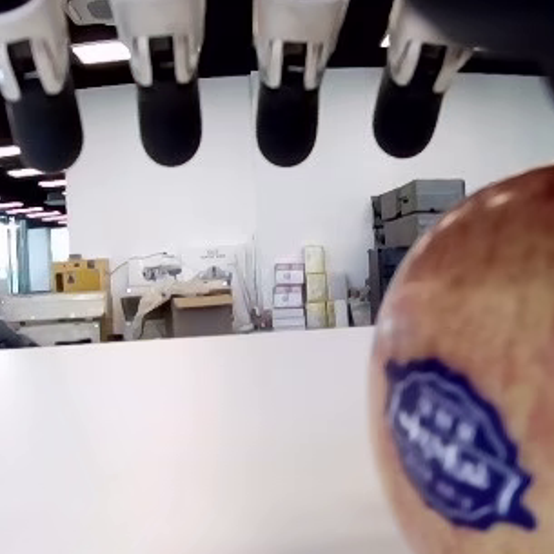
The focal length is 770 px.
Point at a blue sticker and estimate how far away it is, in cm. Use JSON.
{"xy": [455, 447], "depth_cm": 8.5}
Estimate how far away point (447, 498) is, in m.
0.088
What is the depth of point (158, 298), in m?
4.749
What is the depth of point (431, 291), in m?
0.090
